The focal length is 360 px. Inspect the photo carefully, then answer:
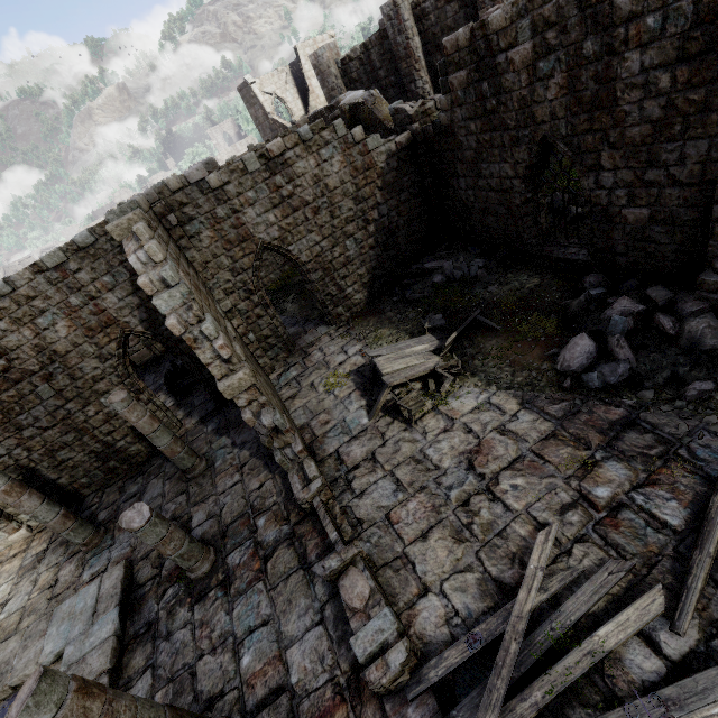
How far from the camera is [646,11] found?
235 inches

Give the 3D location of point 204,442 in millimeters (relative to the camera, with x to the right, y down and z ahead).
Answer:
(-5247, 2843, 12211)

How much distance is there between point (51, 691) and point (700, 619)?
755cm

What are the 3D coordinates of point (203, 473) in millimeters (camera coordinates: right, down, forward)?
(-4731, 3501, 10930)

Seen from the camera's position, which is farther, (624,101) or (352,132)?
(352,132)

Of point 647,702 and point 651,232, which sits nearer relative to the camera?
point 647,702

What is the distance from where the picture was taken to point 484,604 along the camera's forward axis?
5531mm

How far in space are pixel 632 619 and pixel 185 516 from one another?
32.2 feet

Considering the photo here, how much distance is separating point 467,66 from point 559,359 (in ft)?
26.1

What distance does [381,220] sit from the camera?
44.5 feet

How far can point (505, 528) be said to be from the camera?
623cm

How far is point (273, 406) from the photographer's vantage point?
8578mm

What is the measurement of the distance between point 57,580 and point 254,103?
3170cm

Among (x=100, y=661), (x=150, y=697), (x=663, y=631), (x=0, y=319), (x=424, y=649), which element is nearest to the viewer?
(x=663, y=631)

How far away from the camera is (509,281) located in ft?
37.8

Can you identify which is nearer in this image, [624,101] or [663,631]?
[663,631]

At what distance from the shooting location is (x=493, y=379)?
8.99m

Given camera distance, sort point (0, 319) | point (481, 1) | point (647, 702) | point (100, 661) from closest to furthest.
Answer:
point (647, 702)
point (100, 661)
point (0, 319)
point (481, 1)

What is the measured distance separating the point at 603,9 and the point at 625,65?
1.02 metres

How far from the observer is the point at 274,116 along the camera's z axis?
1095 inches

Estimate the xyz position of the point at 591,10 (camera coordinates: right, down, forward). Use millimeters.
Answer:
(4248, -6356, 6551)

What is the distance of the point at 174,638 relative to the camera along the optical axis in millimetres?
7215

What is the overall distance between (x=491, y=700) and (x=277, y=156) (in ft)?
43.9
